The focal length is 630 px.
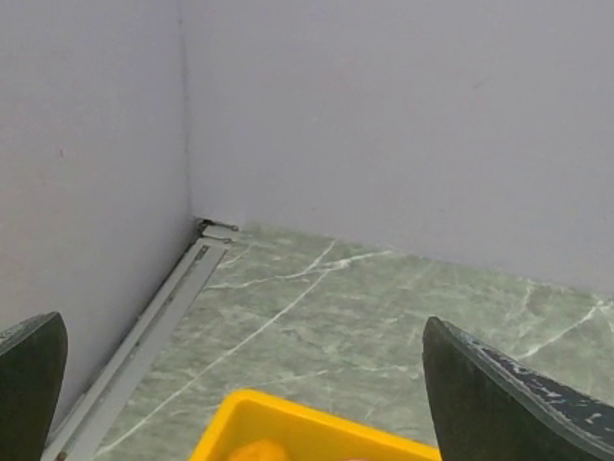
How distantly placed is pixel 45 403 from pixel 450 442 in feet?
0.28

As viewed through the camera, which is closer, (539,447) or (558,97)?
(539,447)

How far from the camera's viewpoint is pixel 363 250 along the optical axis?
74.6cm

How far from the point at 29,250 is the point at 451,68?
0.42m

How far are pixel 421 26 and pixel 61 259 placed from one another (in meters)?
0.40

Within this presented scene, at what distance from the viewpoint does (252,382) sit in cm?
57.0

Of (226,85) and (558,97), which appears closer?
(558,97)

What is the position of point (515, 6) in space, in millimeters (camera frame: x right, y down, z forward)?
(185, -200, 578)

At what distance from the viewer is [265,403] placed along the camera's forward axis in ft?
1.54

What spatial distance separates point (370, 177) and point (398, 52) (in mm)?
142

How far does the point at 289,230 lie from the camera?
2.533 ft

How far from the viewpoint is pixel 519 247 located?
70.3 centimetres

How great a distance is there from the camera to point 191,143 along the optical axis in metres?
0.75

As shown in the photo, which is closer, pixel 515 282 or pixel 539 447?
pixel 539 447

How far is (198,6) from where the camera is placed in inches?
25.78

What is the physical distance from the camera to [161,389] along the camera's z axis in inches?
21.91

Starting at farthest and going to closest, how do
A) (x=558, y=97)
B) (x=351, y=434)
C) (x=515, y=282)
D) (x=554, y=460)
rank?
(x=515, y=282)
(x=558, y=97)
(x=351, y=434)
(x=554, y=460)

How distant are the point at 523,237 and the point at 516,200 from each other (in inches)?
1.87

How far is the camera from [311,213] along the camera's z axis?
0.75 metres

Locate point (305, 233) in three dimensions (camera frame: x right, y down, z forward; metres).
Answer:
(-0.003, 0.004, 0.770)

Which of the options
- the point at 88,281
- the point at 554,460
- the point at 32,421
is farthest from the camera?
the point at 88,281

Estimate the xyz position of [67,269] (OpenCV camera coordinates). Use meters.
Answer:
(-0.209, 0.034, 0.530)

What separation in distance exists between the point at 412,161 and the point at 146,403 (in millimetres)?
371
